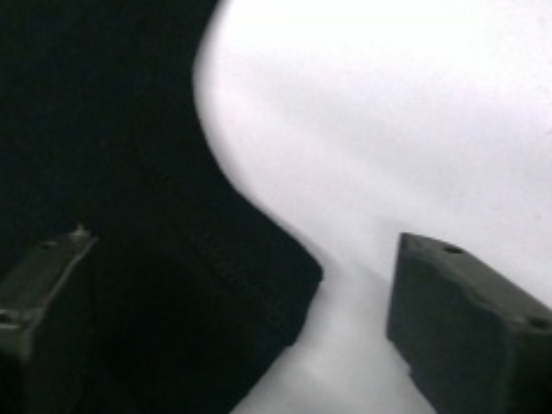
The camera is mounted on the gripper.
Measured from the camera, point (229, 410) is 100 millimeters away.
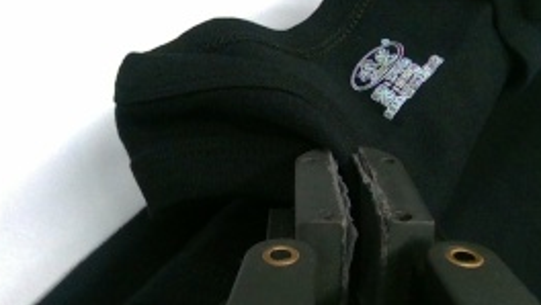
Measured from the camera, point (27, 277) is 159 millimeters away.
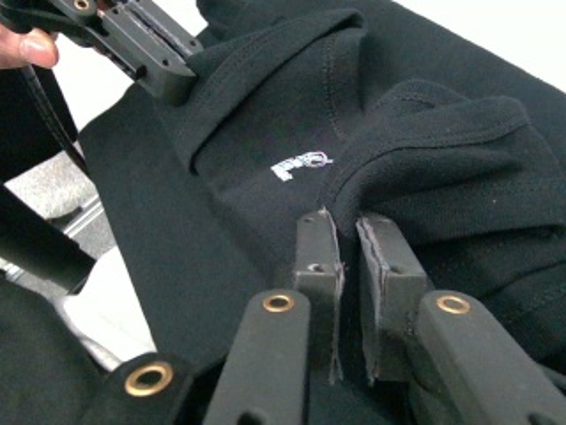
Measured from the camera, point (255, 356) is 55 millimeters away.
